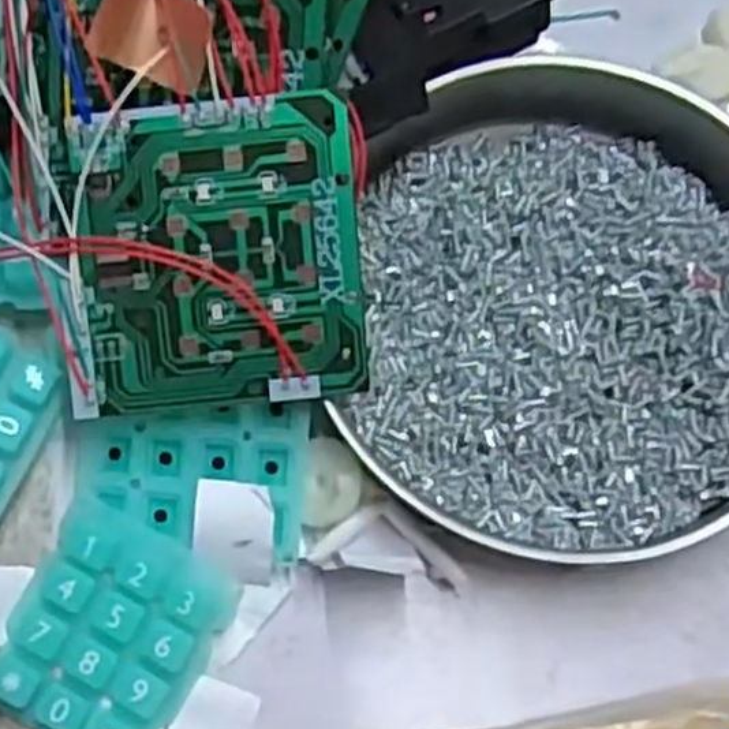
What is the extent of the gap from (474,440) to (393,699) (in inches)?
2.81

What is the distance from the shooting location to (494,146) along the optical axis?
12.35 inches

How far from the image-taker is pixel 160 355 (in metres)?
0.254

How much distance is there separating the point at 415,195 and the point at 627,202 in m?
0.059

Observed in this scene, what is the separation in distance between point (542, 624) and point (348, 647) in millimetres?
51

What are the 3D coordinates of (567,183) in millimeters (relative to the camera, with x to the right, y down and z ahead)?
(56, -50, 307)

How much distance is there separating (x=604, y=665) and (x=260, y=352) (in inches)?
4.76

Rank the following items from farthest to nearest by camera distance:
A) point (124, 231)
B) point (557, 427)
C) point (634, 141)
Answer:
point (634, 141), point (557, 427), point (124, 231)

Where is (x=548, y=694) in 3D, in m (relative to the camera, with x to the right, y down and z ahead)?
(0.047, 0.085, 0.269)

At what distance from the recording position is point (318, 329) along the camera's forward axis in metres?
0.257

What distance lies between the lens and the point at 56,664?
0.250 metres

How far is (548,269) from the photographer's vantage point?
29.8 centimetres

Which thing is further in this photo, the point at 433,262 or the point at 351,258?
the point at 433,262

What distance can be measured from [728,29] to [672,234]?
7.5 cm

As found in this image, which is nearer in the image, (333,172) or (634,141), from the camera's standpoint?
(333,172)

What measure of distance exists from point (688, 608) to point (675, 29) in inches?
6.83

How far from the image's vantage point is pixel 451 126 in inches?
12.29

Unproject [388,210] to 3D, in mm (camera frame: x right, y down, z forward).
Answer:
(6, -43, 299)

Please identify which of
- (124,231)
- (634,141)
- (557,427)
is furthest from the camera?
(634,141)

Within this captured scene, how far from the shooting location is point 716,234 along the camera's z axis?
0.988 feet

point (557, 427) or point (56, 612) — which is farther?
point (557, 427)

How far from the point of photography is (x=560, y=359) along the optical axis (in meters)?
0.290

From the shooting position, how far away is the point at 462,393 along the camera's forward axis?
11.21 inches
